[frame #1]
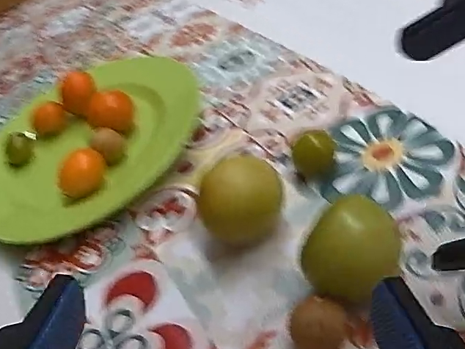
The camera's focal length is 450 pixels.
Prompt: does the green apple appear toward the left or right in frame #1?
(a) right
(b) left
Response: a

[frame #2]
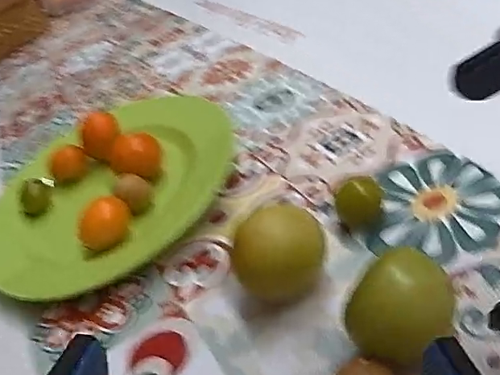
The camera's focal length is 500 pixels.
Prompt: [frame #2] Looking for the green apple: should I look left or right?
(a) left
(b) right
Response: b

